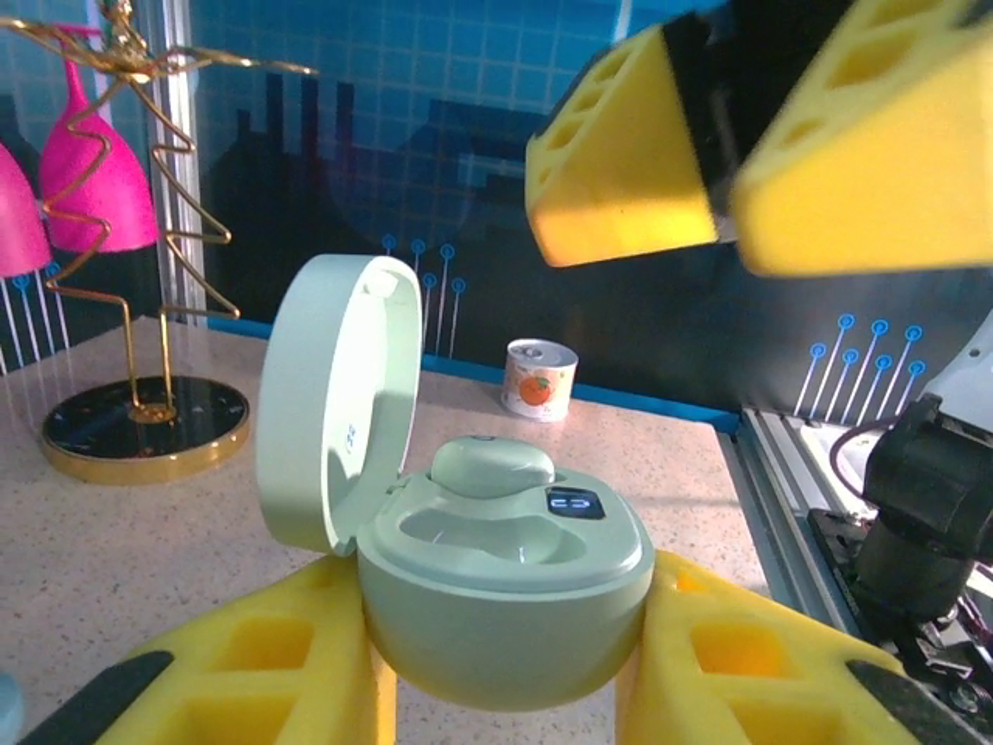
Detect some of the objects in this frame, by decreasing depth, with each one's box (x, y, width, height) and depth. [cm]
small tin can: [501, 338, 78, 84], 60.9 cm
gold glass holder: [0, 0, 317, 484], 49.3 cm

